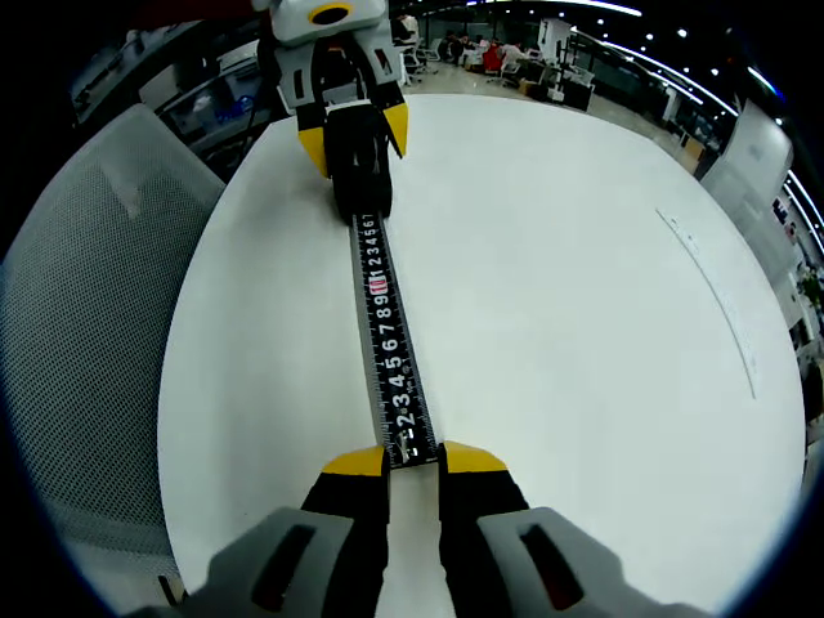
Ignore everything else; how wide is the tape measure?
Answer: Just about 25 mm.
In this picture, how far from the camera is the tape measure?
Answer: Its depth is about 123 mm.
